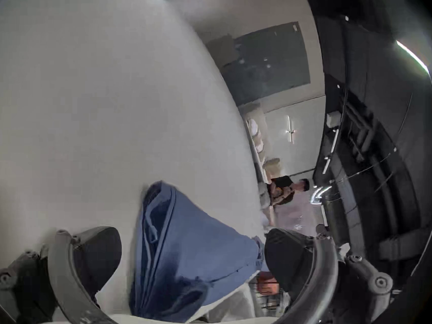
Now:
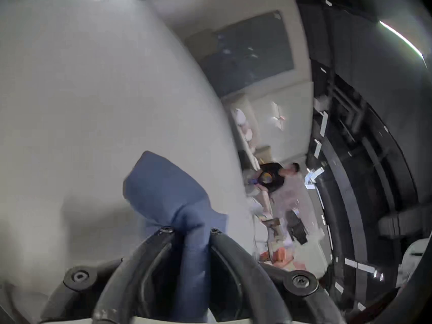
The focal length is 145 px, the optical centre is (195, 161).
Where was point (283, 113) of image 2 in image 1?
[295, 127]
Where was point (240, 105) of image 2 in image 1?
[254, 116]
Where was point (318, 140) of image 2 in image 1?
[328, 157]
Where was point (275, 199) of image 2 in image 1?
[280, 213]
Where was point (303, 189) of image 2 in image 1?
[308, 205]
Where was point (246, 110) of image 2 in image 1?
[260, 121]
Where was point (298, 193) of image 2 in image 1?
[302, 209]
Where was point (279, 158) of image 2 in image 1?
[288, 172]
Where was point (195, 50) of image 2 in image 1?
[216, 57]
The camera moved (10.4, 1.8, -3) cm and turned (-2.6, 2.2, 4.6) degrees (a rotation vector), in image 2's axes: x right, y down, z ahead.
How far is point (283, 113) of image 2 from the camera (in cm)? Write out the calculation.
Same point in image 1: (295, 127)
Lens distortion: too large to triangulate
Depth by eye ≈ 339.6 cm
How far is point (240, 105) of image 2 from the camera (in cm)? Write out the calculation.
Same point in image 1: (254, 116)
Lens distortion: too large to triangulate
Depth by eye ≈ 301.9 cm
